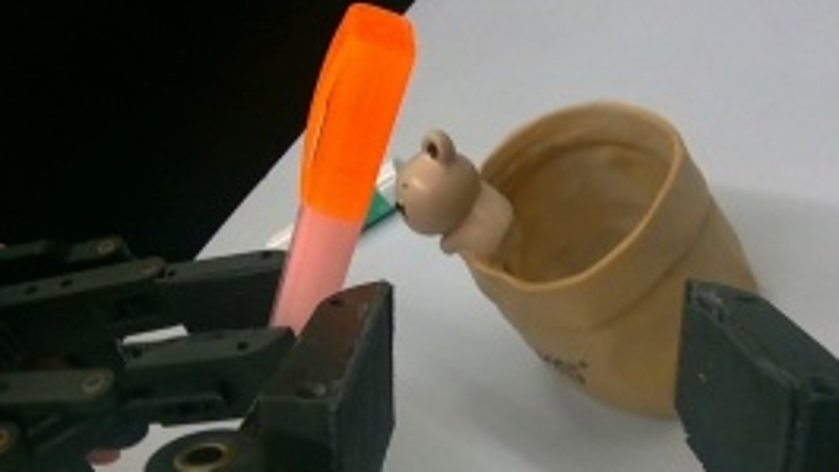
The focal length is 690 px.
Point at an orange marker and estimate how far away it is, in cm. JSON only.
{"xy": [368, 61], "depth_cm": 13.2}
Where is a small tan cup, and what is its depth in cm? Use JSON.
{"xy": [653, 236], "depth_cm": 17.0}
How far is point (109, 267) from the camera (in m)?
0.199
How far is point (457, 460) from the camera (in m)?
0.262
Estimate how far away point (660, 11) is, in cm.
36.0
